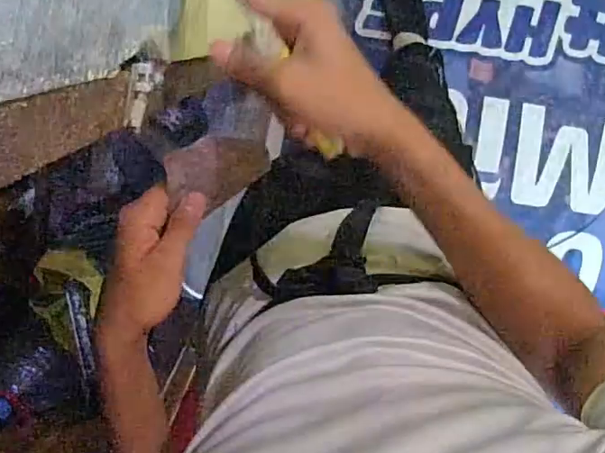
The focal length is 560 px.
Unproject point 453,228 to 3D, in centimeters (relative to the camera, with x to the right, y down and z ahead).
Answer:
(10.4, 0.2, 37.2)

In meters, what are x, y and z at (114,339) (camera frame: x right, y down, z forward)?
(-0.135, 0.084, 0.383)

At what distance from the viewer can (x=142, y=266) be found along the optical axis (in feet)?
1.26

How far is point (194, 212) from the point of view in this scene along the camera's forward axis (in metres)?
0.40

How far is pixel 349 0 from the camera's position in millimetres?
1384

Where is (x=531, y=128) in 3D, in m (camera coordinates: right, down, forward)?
(0.663, -0.270, 1.473)

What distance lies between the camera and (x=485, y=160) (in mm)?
1527

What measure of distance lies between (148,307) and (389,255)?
0.666 feet

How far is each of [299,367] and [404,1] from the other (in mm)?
1274

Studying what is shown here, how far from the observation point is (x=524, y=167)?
1.52 meters

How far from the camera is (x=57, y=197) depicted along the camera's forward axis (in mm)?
1575

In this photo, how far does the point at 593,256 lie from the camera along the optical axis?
161.9 cm

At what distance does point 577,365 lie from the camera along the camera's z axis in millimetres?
381

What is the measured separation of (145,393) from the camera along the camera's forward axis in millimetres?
396
